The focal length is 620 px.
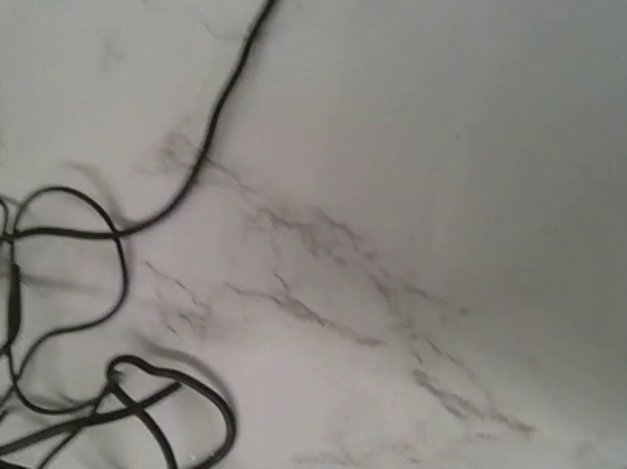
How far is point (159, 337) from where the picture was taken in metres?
0.181

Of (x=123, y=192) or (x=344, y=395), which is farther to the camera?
(x=123, y=192)

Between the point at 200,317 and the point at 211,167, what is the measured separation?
0.043 m

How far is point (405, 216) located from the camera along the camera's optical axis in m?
0.158

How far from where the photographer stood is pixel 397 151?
0.160m

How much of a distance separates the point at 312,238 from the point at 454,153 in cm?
4.1

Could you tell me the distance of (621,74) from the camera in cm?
14.4

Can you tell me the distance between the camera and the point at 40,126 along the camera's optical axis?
20.1 cm

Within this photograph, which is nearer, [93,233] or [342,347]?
[342,347]

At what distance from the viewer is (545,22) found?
150 millimetres

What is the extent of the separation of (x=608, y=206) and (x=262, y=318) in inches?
3.44

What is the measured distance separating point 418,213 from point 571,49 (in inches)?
1.91

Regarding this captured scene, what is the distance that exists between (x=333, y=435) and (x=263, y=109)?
90mm

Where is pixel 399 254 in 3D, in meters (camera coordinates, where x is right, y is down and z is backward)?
(0.021, 0.005, -0.158)

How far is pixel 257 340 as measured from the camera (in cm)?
17.0

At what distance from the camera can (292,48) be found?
17.1cm

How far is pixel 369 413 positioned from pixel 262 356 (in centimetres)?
3.3

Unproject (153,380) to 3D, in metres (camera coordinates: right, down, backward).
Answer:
(-0.048, 0.044, -0.181)

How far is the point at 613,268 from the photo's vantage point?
0.142m

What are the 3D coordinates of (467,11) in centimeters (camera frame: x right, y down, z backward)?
(3.6, -5.3, -15.6)

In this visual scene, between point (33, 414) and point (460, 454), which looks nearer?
point (460, 454)
